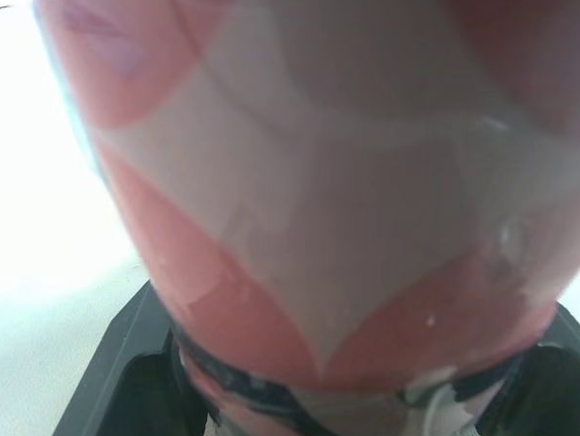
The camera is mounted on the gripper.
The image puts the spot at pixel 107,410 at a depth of 2.1 inches.
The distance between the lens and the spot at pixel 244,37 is 1.8 inches.
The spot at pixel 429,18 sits 1.7 inches from the camera.
